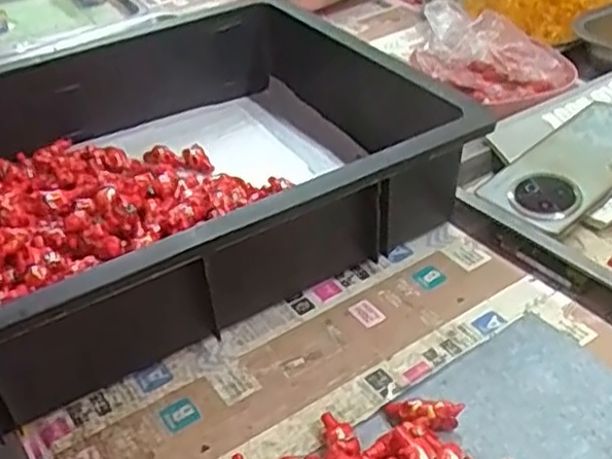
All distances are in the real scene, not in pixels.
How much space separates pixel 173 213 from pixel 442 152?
18.3 cm

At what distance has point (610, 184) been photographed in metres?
0.543

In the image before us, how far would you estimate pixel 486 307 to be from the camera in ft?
1.566

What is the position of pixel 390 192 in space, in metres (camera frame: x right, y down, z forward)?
(0.054, -0.023, 0.472)

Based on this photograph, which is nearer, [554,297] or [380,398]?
[380,398]

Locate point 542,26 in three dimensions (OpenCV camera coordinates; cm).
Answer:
(25.2, -21.6, 77.6)

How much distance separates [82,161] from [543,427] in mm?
416

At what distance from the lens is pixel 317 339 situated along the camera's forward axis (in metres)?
0.468

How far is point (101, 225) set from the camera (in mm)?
516

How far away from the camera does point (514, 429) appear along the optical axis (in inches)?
15.77

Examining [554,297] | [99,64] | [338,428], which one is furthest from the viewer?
[99,64]

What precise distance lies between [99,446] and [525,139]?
0.408 meters

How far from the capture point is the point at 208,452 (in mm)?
410

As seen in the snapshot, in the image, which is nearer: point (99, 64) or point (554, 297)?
point (554, 297)

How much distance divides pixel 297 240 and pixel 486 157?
0.225 meters

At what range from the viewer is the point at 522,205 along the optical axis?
1.765 ft

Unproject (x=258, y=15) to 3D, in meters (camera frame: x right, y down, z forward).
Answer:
(-0.044, -0.201, 0.700)

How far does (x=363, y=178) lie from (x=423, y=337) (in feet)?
0.352

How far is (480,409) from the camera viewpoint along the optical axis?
1.356 ft

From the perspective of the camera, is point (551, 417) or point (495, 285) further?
point (495, 285)

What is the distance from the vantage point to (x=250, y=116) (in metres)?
0.712

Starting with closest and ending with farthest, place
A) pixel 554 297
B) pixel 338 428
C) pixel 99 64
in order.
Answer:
1. pixel 338 428
2. pixel 554 297
3. pixel 99 64

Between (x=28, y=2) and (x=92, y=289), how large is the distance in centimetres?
87.7
